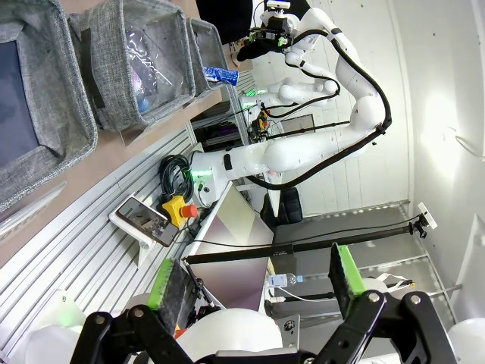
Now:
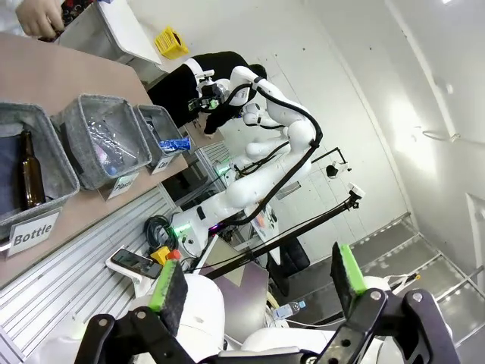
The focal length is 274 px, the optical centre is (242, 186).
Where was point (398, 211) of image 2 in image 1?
[399, 195]
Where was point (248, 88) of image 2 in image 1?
[319, 35]
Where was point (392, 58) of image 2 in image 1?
[454, 54]
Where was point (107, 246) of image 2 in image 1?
[113, 192]
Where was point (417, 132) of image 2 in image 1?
[449, 133]
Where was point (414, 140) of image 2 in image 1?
[442, 138]
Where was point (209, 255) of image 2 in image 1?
[221, 207]
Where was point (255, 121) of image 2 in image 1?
[298, 63]
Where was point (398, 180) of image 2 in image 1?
[410, 167]
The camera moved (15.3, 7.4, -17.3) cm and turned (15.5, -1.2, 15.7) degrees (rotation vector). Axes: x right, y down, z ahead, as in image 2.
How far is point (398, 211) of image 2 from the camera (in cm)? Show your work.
Same point in image 1: (399, 195)
Lens distortion: too large to triangulate
Depth by eye ≈ 385.6 cm
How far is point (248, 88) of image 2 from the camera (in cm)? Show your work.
Same point in image 1: (319, 35)
Lens distortion: too large to triangulate
Depth by eye ≈ 119.3 cm
